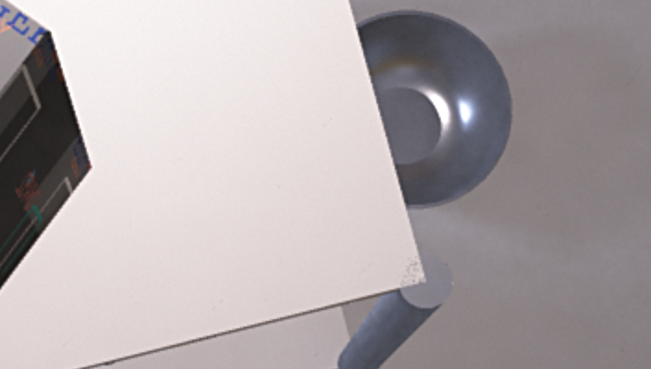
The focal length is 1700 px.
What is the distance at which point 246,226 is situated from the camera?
0.627 meters

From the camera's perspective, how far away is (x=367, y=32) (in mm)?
1222

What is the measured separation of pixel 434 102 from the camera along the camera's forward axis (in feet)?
4.106

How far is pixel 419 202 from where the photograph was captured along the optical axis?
1203 mm

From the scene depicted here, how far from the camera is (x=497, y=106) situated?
122.0cm

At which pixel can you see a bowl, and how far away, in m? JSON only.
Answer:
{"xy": [436, 104], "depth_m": 1.251}
